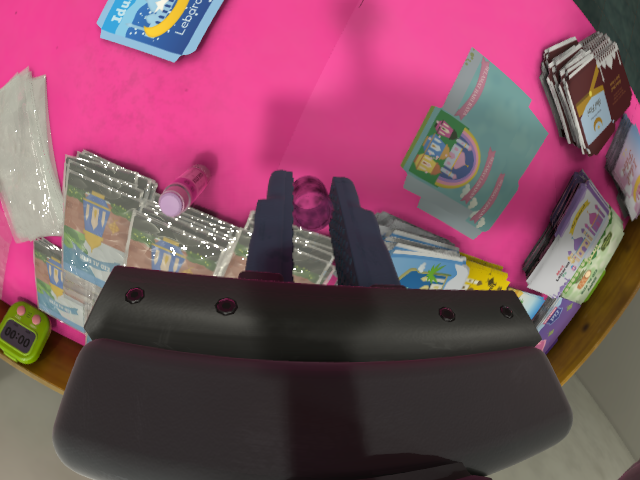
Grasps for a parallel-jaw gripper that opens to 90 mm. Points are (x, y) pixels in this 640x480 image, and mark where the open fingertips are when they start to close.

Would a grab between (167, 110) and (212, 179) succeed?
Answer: No

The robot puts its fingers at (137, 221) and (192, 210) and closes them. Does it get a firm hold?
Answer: No

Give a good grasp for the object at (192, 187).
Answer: [[166, 166], [206, 210]]

